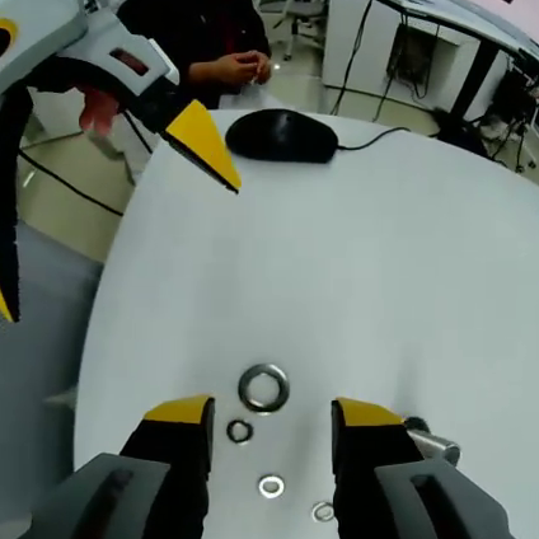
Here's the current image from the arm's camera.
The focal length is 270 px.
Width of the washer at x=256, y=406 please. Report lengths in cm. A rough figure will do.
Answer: 4cm
